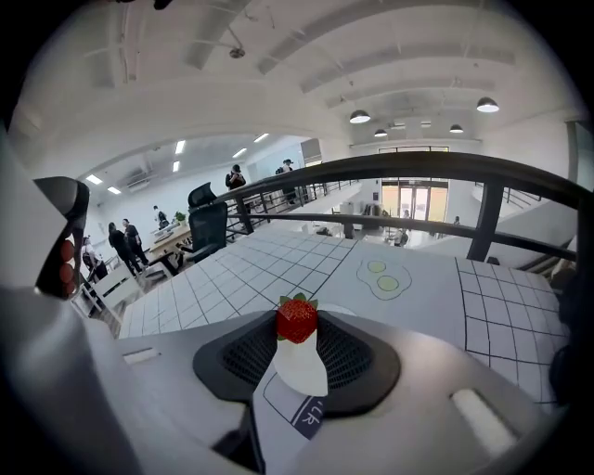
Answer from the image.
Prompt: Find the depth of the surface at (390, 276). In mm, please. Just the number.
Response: 280

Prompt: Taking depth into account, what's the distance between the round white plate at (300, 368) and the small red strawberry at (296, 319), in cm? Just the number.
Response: 14.5

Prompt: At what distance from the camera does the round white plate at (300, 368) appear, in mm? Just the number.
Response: 161

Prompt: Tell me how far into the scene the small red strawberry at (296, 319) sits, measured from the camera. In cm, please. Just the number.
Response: 9.4

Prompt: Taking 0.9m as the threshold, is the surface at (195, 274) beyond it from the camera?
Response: No

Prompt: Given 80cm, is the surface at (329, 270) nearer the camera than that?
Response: Yes

